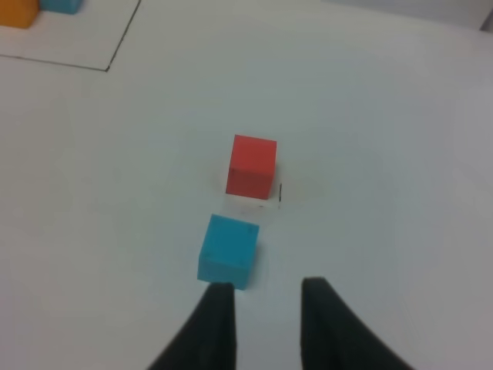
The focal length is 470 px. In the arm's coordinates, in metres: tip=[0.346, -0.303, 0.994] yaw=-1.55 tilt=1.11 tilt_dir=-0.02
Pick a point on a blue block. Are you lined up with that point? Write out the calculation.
Blue block: at (228, 250)
Where the gripper would land if lowered vertically: below the picture
Gap right in the picture ≈ 0.006 m
Gap up in the picture ≈ 0.141 m
Picture right, in the arm's axes = (cos(yaw), sin(yaw)) = (cos(-1.55), sin(-1.55)) = (0.021, -1.000)
Picture up, in the arm's axes = (-sin(yaw), cos(yaw)) = (1.000, 0.021)
Move = gap right × picture right + gap up × picture up = 0.006 × (0.021, -1.000) + 0.141 × (1.000, 0.021) = (0.141, -0.003) m
Goal = tip + move = (0.346, -0.303) + (0.141, -0.003) = (0.487, -0.306) m
Distance to move = √(0.141² + (-0.003)²) = 0.141 m
Lined up (within 0.02 m)? 0.141 ≥ 0.02, so no
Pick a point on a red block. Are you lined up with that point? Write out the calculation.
Red block: at (252, 166)
Where the gripper would land if lowered vertically: below the picture
Gap right in the picture ≈ 0.026 m
Gap up in the picture ≈ 0.222 m
Picture right, in the arm's axes = (cos(yaw), sin(yaw)) = (cos(-1.55), sin(-1.55)) = (0.021, -1.000)
Picture up, in the arm's axes = (-sin(yaw), cos(yaw)) = (1.000, 0.021)
Move = gap right × picture right + gap up × picture up = 0.026 × (0.021, -1.000) + 0.222 × (1.000, 0.021) = (0.223, -0.021) m
Goal = tip + move = (0.346, -0.303) + (0.223, -0.021) = (0.569, -0.324) m
Distance to move = √(0.223² + (-0.021)²) = 0.224 m
Lined up (within 0.02 m)? 0.224 ≥ 0.02, so no
